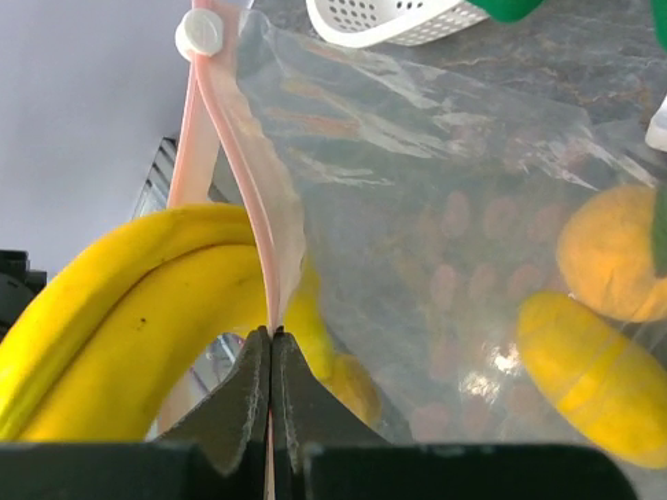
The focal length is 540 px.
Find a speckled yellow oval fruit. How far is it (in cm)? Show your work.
Pixel: (599, 377)
Opposite edges: (565, 417), (637, 346)
Span in pixels = √((637 - 565)² + (417 - 346)²) = 101 px
Actual span ≈ 6.2 cm
Distance = focal length × actual span / span in pixels = 540 × 6.2 / 101 = 33.1 cm
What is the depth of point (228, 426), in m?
0.083
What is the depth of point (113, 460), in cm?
3.3
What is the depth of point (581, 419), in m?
0.326
